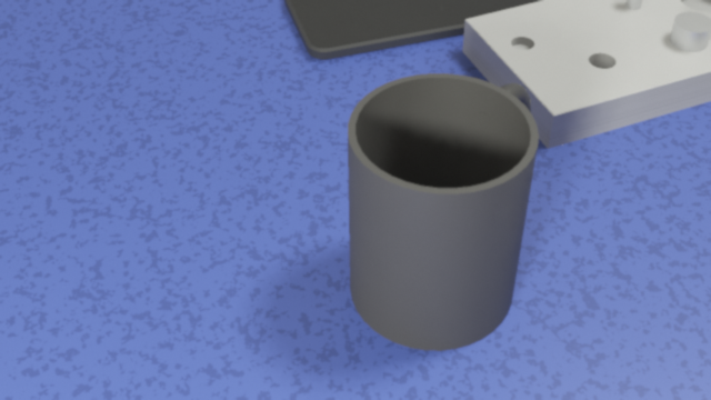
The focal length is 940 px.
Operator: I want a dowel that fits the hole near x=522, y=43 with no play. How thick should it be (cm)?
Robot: 1.3
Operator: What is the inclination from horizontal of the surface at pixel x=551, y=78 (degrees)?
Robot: 0
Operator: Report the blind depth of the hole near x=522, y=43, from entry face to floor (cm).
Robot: 0.5
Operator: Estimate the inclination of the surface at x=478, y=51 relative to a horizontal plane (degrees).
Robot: 90
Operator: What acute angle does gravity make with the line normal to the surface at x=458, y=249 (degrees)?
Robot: 90
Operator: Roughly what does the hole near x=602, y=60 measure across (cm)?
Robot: 1.5
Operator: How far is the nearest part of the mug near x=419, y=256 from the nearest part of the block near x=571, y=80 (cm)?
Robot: 4.7
